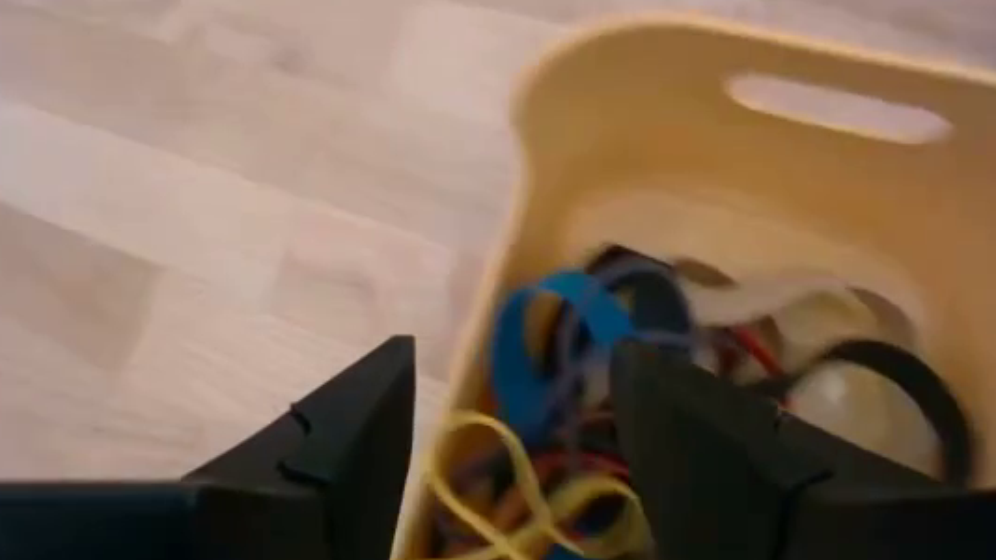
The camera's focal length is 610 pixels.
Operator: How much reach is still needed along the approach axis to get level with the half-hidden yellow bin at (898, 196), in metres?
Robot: 0.057 m
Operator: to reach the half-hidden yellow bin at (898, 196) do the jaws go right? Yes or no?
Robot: Yes
